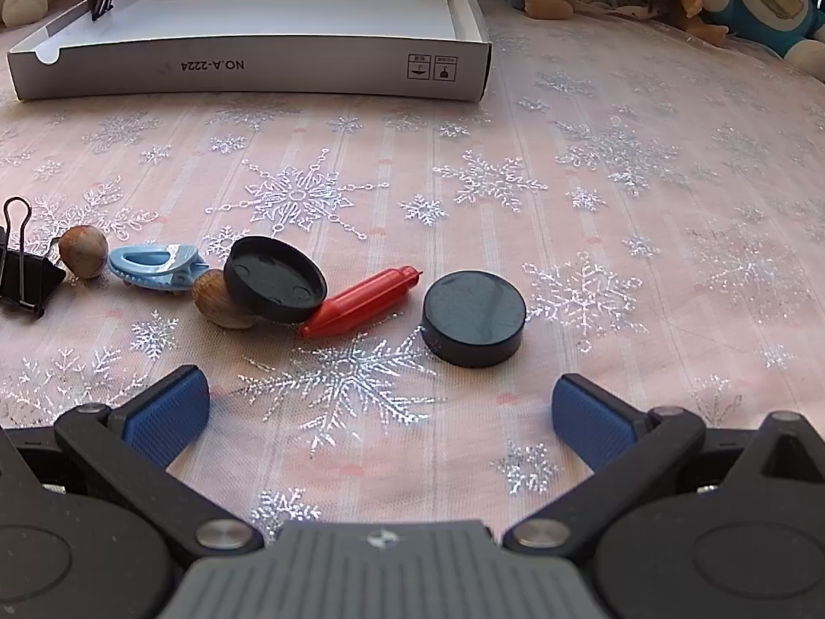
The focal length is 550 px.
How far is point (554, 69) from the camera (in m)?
0.342
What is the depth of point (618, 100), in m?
0.314
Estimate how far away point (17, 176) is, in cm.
23.2
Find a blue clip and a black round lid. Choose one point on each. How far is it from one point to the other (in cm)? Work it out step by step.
Blue clip: at (170, 267), depth ≈ 17.1 cm
Black round lid: at (474, 313), depth ≈ 16.8 cm
Gap in the image plane ≈ 10.0 cm
Depth gap = 17.1 - 16.8 = 0.3 cm
Total distance = sqrt(gap in the image plane^2 + depth gap^2) = sqrt(10.0^2 + 0.3^2) = 10.0 cm
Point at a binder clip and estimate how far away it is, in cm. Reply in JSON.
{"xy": [20, 278], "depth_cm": 16.6}
